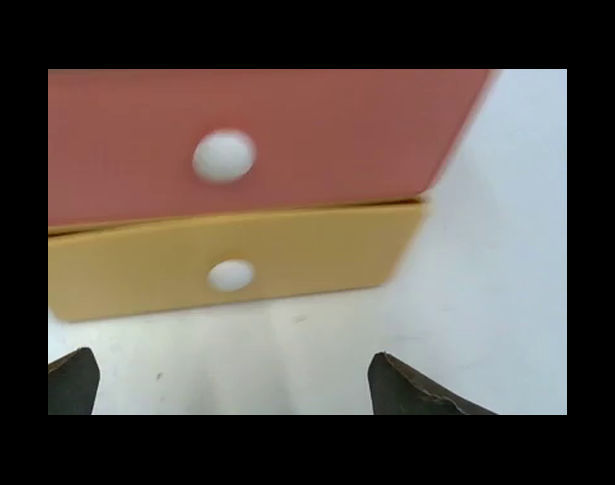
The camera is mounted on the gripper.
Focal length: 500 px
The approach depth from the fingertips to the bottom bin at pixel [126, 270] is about 8 centimetres.
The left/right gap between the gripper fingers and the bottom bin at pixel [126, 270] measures 5 centimetres left.
